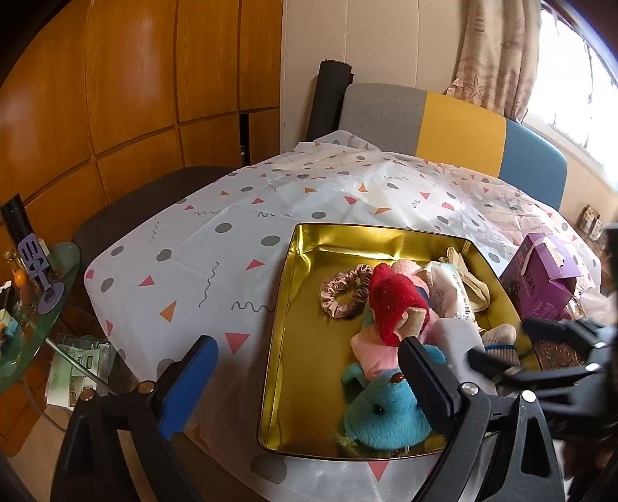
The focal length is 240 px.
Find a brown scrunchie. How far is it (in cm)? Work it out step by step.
Location: (344, 281)
Edges: (339, 273), (358, 313)
Size in pixels = sqrt((358 - 339)^2 + (313 - 273)^2) = 44 px
Real size ≈ 5.4 cm
Distance = focal length * real size / size in pixels = 240 * 5.4 / 44 = 29.5 cm
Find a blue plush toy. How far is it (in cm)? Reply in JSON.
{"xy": [385, 417], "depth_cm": 13.8}
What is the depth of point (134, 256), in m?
0.35
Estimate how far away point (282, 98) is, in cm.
124.5
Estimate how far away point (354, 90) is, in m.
0.88
